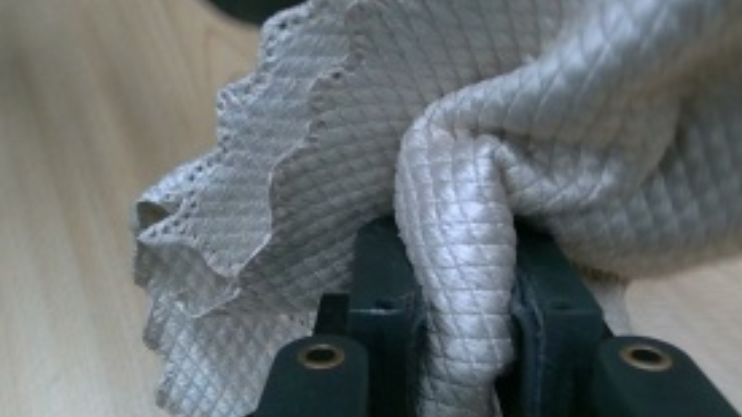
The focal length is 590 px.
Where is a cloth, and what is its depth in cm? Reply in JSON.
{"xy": [614, 71], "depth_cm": 6.6}
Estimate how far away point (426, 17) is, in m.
0.073
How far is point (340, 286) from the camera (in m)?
0.100
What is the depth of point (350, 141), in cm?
8.4
